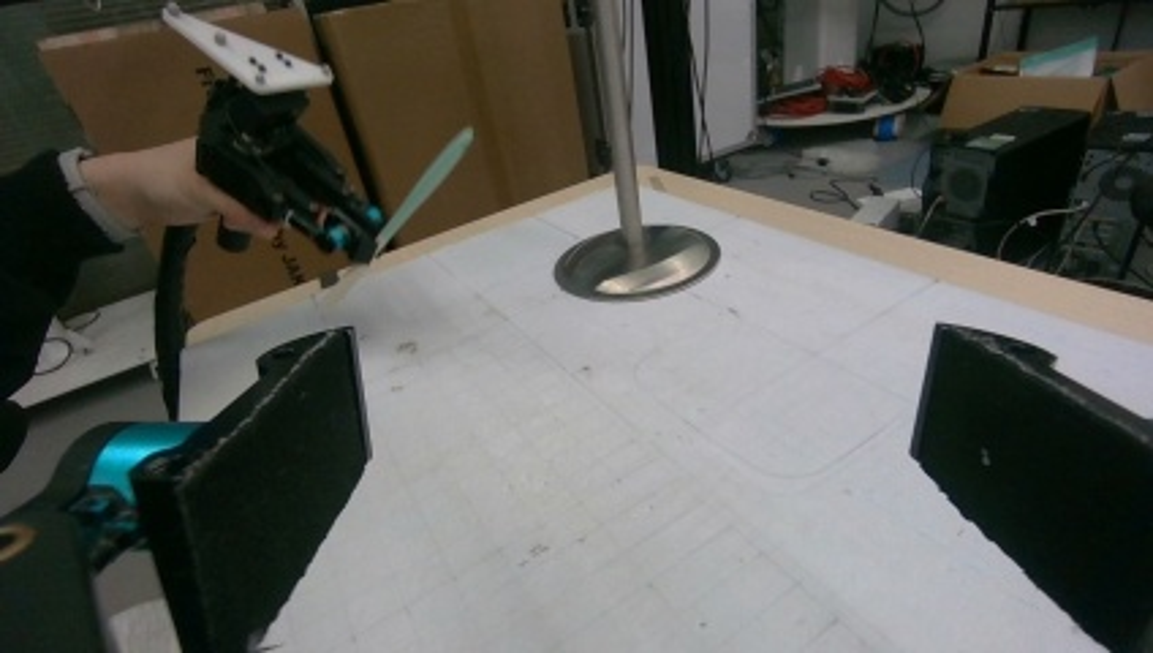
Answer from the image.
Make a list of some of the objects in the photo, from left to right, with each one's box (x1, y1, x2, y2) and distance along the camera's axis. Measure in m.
- cardboard box: [41, 11, 359, 321]; 1.681 m
- cardboard box: [315, 0, 587, 245]; 1.904 m
- metal pole stand: [555, 0, 721, 302]; 0.522 m
- black computer tower: [919, 106, 1090, 261]; 1.461 m
- cardboard box: [941, 52, 1153, 131]; 2.331 m
- black computer tower: [1058, 112, 1153, 278]; 1.349 m

